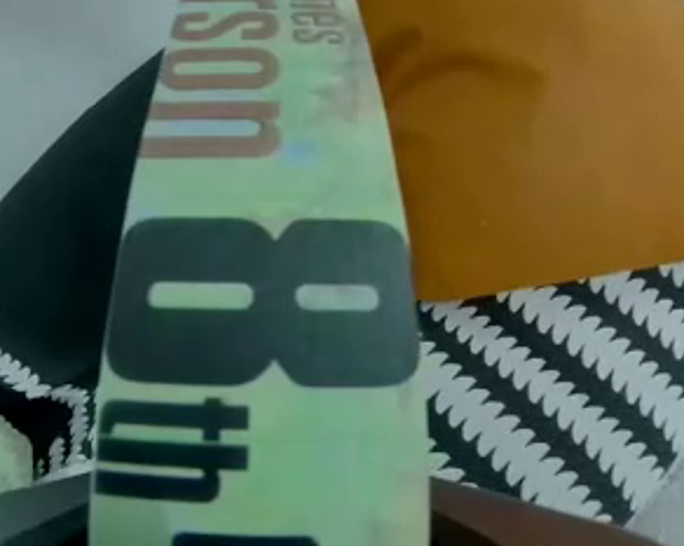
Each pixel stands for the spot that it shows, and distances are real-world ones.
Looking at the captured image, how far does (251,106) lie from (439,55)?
249mm

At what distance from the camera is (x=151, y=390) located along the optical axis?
0.220 ft

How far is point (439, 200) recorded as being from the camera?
32.4cm

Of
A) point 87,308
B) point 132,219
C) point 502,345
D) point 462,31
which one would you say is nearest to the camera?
point 132,219

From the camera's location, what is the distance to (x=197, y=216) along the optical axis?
0.085 metres

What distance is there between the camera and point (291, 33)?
11.2cm

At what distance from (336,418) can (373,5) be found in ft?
1.188

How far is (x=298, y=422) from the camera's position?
7.3 centimetres

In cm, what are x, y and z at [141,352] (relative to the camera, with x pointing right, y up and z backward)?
(-4.4, -1.8, -6.9)

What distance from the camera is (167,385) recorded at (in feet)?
0.224

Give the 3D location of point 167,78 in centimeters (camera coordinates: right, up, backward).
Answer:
(-5.3, 6.4, -9.6)

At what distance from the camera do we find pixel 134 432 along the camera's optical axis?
63 mm

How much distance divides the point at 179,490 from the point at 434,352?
32.5 centimetres

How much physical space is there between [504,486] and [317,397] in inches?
11.50

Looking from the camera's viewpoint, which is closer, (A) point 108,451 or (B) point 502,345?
(A) point 108,451

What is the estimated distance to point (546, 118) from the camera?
25.7cm

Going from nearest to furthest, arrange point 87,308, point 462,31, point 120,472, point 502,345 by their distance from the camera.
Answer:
point 120,472
point 462,31
point 502,345
point 87,308

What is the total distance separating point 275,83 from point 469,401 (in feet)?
1.031

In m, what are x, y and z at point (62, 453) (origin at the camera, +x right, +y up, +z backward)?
(-0.447, -0.308, -0.425)

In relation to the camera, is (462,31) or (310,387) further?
(462,31)

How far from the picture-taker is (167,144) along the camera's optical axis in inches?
3.53

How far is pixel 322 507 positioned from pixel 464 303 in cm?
34.9
